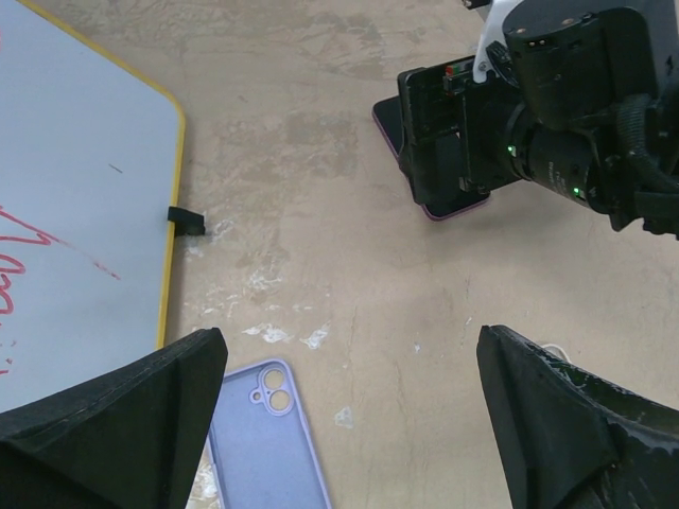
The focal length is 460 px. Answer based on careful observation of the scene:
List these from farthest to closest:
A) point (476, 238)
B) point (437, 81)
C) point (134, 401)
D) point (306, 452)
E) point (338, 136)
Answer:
point (338, 136)
point (476, 238)
point (306, 452)
point (437, 81)
point (134, 401)

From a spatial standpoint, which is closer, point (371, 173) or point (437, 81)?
point (437, 81)

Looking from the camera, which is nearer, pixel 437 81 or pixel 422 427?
pixel 437 81

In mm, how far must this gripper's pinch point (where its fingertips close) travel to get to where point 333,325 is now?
252

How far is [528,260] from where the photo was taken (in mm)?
424

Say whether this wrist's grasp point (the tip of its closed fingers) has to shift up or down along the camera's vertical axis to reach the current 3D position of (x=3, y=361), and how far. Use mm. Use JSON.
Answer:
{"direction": "down", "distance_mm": 36}

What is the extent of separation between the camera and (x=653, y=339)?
396mm

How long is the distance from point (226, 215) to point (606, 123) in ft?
1.068

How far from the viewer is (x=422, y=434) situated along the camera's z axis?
1.196 ft

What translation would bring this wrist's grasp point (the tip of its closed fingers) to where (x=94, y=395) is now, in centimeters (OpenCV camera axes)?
(-5.2, 0.1, -5.7)

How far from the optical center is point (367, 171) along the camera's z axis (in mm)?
458

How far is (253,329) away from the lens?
1.298 ft

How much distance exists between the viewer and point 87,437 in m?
0.080

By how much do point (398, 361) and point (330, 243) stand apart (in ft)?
0.406

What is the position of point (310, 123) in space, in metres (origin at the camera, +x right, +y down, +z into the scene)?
(-0.029, -0.136, 0.479)

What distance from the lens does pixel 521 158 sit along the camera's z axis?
280mm

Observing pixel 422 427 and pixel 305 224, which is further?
pixel 305 224

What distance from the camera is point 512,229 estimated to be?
436 millimetres

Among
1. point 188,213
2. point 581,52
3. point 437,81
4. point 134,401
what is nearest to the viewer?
point 134,401

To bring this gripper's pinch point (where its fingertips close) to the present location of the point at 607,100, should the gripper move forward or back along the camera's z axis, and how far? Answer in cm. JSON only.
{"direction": "forward", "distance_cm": 5.9}

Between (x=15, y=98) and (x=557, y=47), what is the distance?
0.343 meters

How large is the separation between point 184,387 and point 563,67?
0.202 m

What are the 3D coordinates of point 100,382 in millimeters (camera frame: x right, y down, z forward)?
(-50, 27, 100)

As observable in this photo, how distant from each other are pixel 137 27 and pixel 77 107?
21.4cm

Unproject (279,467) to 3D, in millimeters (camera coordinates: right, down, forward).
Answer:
(-45, 163, 351)

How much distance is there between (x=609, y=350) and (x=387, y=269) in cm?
21.5

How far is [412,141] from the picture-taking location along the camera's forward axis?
1.068 ft
